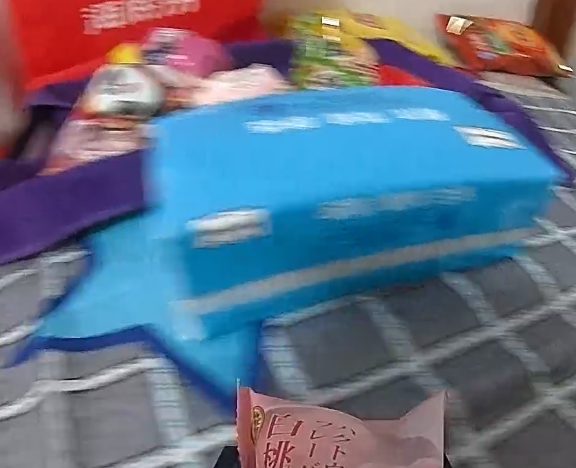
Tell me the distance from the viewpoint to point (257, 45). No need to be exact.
Approximately 37 cm.
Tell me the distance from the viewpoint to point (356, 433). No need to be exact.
Approximately 10 cm.
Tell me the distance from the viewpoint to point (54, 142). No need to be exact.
Approximately 30 cm.
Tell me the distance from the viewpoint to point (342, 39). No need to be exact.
Approximately 31 cm.
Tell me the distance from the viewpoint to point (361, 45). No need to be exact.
Approximately 32 cm.
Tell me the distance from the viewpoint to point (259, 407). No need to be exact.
Approximately 10 cm.
